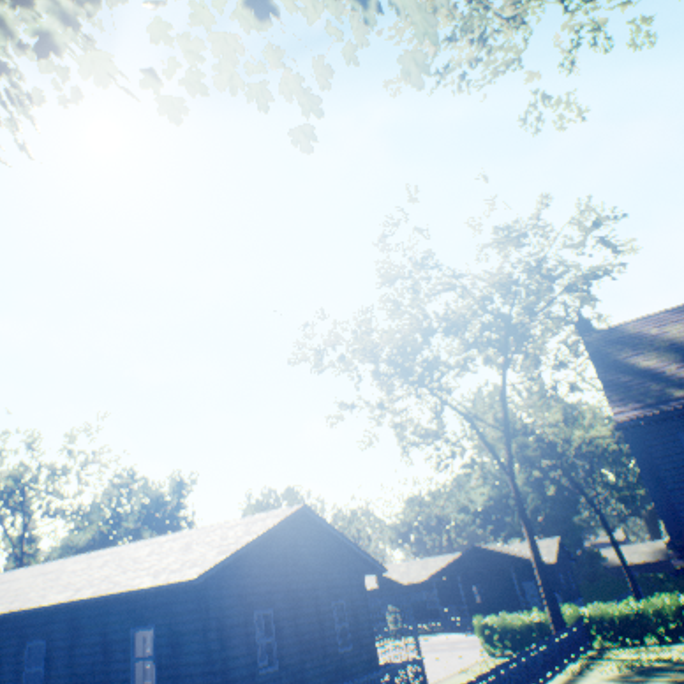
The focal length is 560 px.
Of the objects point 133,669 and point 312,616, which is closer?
point 133,669

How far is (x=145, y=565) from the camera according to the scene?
63.6 ft

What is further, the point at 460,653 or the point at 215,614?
the point at 460,653

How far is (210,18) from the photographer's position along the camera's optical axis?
7.31 metres

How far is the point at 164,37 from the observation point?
22.8 feet

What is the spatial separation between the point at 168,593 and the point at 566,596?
5324 centimetres

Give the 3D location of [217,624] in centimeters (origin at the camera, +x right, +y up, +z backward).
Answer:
(-371, -783, -1686)

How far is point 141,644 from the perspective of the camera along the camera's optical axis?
101ft

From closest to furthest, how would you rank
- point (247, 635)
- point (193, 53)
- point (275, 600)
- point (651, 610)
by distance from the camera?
point (193, 53), point (247, 635), point (275, 600), point (651, 610)

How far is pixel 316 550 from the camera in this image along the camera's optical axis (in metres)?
22.9

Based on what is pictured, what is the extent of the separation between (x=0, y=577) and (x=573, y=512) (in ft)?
245

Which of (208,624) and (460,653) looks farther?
(460,653)

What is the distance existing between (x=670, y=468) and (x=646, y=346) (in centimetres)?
525

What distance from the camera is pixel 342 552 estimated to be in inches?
972

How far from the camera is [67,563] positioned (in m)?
25.0

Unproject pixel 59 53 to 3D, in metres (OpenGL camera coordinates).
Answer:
(-3.54, 3.59, -6.18)

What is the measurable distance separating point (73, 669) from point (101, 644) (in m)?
1.39

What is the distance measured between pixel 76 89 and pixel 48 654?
1802 cm

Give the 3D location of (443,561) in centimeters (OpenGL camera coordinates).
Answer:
(1013, -2319, -6784)

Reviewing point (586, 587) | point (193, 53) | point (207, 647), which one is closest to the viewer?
point (193, 53)

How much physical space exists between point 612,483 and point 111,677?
47899 millimetres

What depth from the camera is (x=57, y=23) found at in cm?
610

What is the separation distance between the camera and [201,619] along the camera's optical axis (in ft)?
55.1
